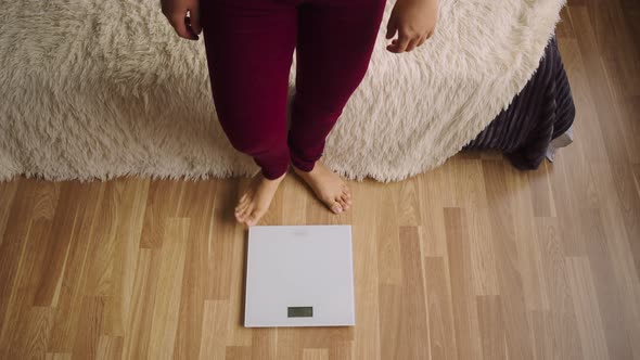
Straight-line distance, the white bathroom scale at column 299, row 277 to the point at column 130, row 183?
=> 0.58 m
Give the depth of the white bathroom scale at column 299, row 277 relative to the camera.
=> 2.04 m
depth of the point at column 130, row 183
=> 2.17 m
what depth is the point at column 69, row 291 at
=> 2.03 m
